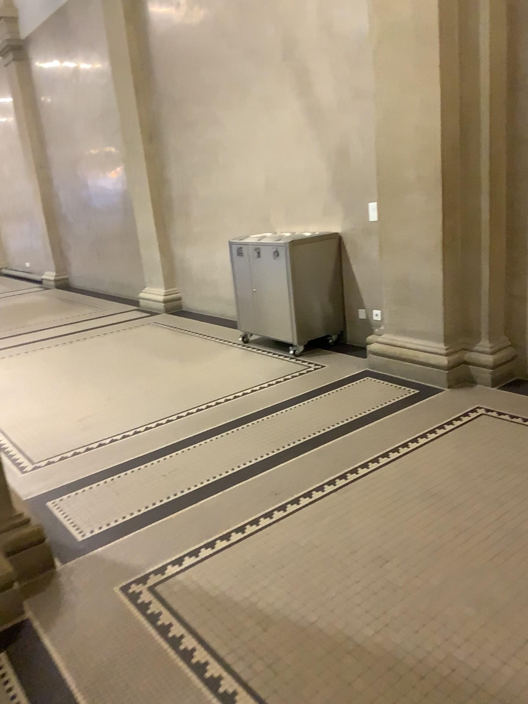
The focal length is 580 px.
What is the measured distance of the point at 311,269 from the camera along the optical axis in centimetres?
492

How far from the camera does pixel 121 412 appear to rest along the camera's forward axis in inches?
164

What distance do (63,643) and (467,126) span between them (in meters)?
3.60

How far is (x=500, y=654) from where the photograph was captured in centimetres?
180

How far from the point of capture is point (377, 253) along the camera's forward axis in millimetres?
4430

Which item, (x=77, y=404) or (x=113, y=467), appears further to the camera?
(x=77, y=404)

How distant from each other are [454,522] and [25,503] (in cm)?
197

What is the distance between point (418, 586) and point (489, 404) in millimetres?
1826

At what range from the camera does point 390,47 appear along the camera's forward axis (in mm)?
3820

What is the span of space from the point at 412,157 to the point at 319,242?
1.18 metres

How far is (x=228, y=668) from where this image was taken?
185cm

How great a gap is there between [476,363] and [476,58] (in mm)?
1953

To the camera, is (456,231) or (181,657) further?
(456,231)

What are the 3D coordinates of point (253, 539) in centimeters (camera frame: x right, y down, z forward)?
(-4, 84, 253)

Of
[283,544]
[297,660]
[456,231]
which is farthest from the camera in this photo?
[456,231]

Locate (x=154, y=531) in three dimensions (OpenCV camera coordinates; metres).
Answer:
(-0.49, 0.85, 2.66)

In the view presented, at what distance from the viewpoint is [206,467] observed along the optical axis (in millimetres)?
3215

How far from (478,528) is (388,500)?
43 centimetres

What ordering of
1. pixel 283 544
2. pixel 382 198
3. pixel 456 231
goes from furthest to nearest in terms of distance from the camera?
pixel 382 198 > pixel 456 231 > pixel 283 544

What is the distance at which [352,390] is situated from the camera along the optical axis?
13.7 feet

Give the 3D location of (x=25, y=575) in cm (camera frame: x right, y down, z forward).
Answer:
(-94, 91, 230)

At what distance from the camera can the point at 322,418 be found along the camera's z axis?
147 inches
